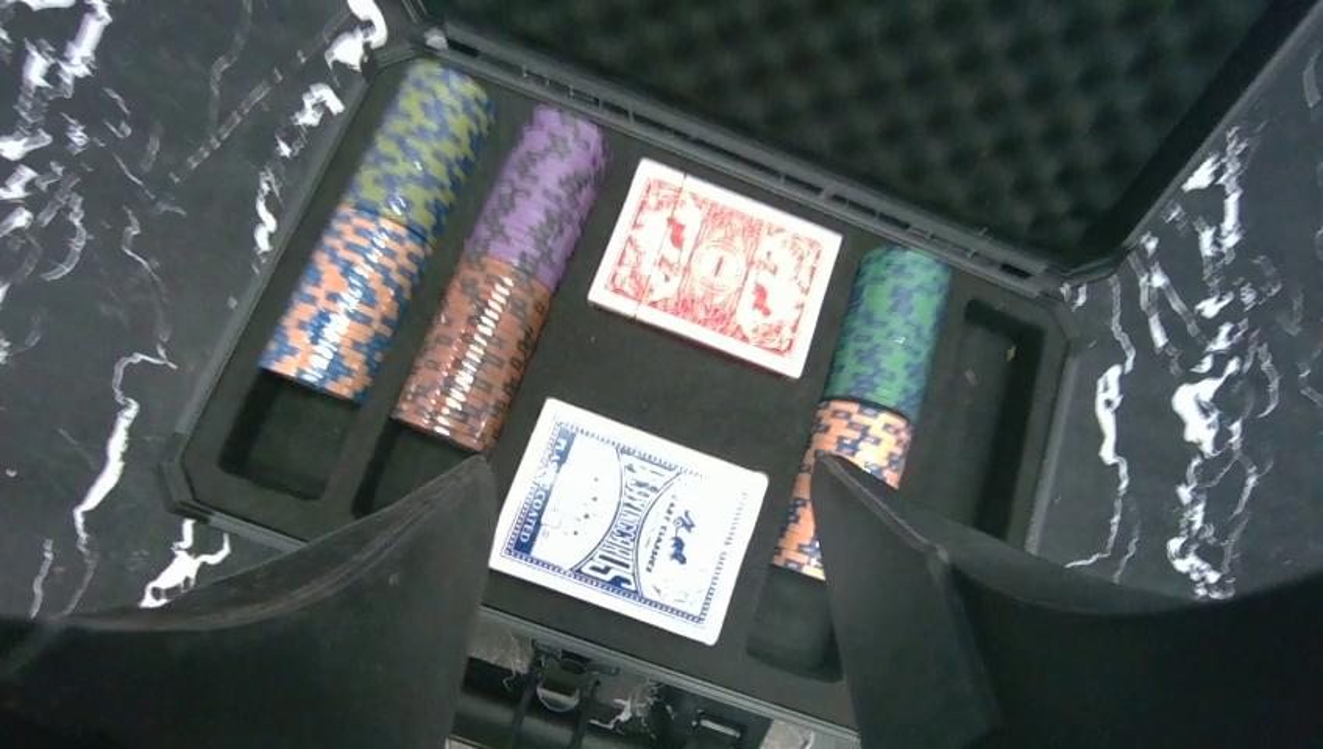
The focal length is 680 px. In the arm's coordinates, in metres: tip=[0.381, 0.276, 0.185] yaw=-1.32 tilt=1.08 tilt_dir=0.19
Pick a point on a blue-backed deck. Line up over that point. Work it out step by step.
Blue-backed deck: pixel (631, 518)
Going straight down, the gripper lands at: (606, 486)
Offset right in the picture ≈ 0.009 m
Offset up in the picture ≈ -0.012 m
Picture right, in the arm's axes = (cos(yaw), sin(yaw)) = (cos(-1.32), sin(-1.32)) = (0.248, -0.969)
Picture up, in the arm's axes = (-sin(yaw), cos(yaw)) = (0.969, 0.248)
Move = offset right * picture right + offset up * picture up = 0.009 * (0.248, -0.969) + (-0.012) * (0.969, 0.248) = (-0.009, -0.012) m
New position = tip + move = (0.381, 0.276) + (-0.009, -0.012) = (0.372, 0.264) m
Distance to move = sqrt((-0.009)^2 + (-0.012)^2) = 0.015 m
Lined up to begin with (within 0.02 m)? 0.015 < 0.02, so yes
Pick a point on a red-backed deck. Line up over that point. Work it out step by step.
Red-backed deck: pixel (715, 270)
Going straight down, the gripper lands at: (606, 486)
Offset right in the picture ≈ 0.044 m
Offset up in the picture ≈ 0.086 m
Picture right, in the arm's axes = (cos(yaw), sin(yaw)) = (cos(-1.32), sin(-1.32)) = (0.248, -0.969)
Picture up, in the arm's axes = (-sin(yaw), cos(yaw)) = (0.969, 0.248)
Move = offset right * picture right + offset up * picture up = 0.044 * (0.248, -0.969) + 0.086 * (0.969, 0.248) = (0.094, -0.021) m
New position = tip + move = (0.381, 0.276) + (0.094, -0.021) = (0.475, 0.255) m
Distance to move = sqrt(0.094^2 + (-0.021)^2) = 0.096 m
Lined up to begin with (within 0.02 m)? 0.096 >= 0.02, so no
